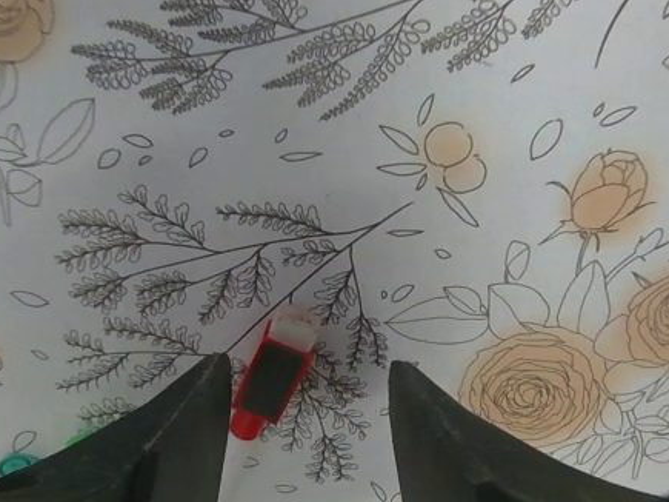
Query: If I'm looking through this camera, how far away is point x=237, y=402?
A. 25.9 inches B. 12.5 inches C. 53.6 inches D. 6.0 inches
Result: D.
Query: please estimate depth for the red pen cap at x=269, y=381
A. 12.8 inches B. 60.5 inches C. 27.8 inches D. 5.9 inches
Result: D.
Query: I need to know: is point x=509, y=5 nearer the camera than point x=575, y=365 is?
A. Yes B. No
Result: A.
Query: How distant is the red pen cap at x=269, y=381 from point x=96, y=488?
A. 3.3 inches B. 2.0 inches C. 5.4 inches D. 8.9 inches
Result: A.
